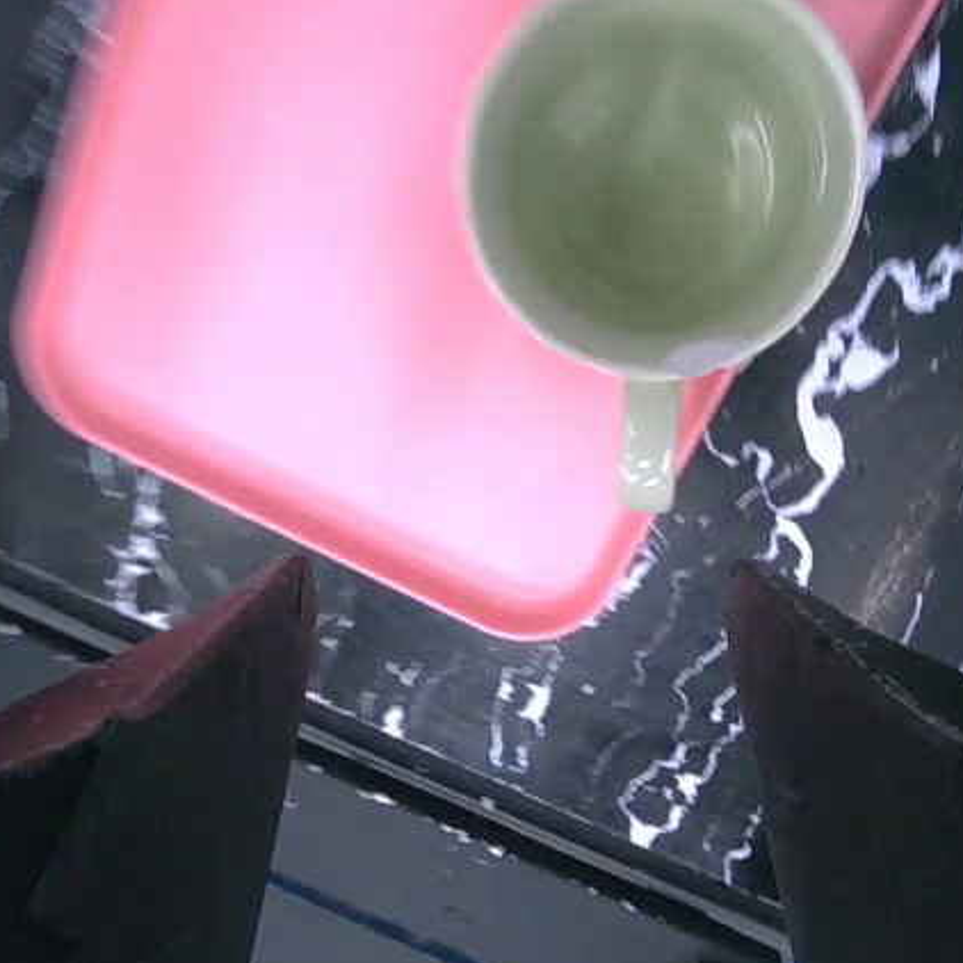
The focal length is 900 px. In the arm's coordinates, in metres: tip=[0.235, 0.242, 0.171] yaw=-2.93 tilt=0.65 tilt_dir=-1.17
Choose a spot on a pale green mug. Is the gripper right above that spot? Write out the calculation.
Pale green mug: pixel (665, 185)
Spot straight below the gripper: (593, 411)
Offset right in the image ≈ 0.022 m
Offset up in the image ≈ 0.071 m
Image right, in the arm's axes = (cos(yaw), sin(yaw)) = (cos(-2.93), sin(-2.93)) = (-0.978, -0.210)
Image up, in the arm's axes = (-sin(yaw), cos(yaw)) = (0.210, -0.978)
Move = offset right × image right + offset up × image up = 0.022 × (-0.978, -0.210) + 0.071 × (0.210, -0.978) = (-0.007, -0.074) m
New position = tip + move = (0.235, 0.242) + (-0.007, -0.074) = (0.228, 0.168) m
Distance to move = √((-0.007)² + (-0.074)²) = 0.074 m
Lined up (within 0.02 m)? 0.074 ≥ 0.02, so no
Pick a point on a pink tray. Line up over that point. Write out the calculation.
Pink tray: pixel (270, 243)
Spot straight below the gripper: (593, 411)
Offset right in the image ≈ -0.106 m
Offset up in the image ≈ 0.056 m
Image right, in the arm's axes = (cos(yaw), sin(yaw)) = (cos(-2.93), sin(-2.93)) = (-0.978, -0.210)
Image up, in the arm's axes = (-sin(yaw), cos(yaw)) = (0.210, -0.978)
Move = offset right × image right + offset up × image up = -0.106 × (-0.978, -0.210) + 0.056 × (0.210, -0.978) = (0.115, -0.033) m
New position = tip + move = (0.235, 0.242) + (0.115, -0.033) = (0.350, 0.209) m
Distance to move = √(0.115² + (-0.033)²) = 0.120 m
Lined up before the move (within 0.02 m)? 0.120 ≥ 0.02, so no
